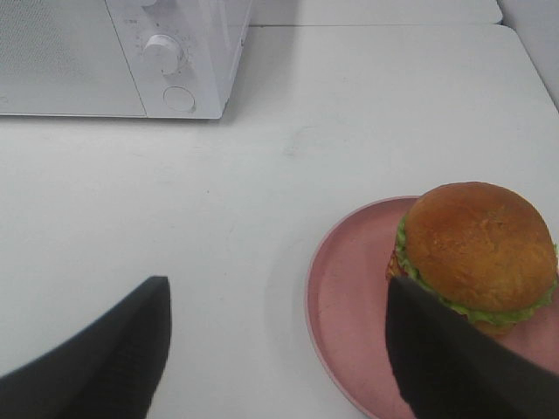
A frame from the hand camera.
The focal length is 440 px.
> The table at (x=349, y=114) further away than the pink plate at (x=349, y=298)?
Yes
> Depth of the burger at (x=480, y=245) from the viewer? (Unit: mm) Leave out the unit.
285
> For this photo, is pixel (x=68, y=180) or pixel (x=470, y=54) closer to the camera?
pixel (x=68, y=180)
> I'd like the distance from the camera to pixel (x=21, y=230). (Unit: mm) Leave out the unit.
448
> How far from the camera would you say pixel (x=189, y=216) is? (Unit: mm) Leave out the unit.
449
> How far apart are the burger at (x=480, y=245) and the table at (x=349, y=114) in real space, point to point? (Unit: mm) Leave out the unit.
294
